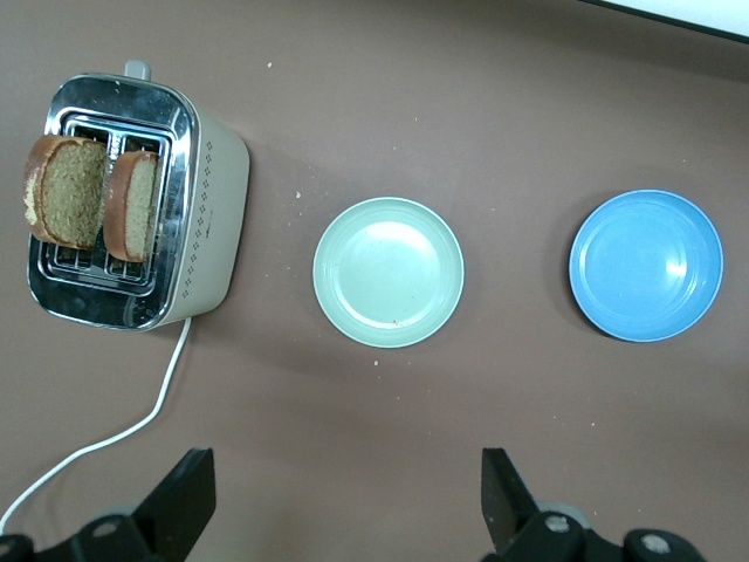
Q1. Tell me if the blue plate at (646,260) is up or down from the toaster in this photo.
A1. Down.

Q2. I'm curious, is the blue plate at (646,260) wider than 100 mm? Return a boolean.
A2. True

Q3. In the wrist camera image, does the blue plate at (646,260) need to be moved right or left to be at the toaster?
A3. Left.

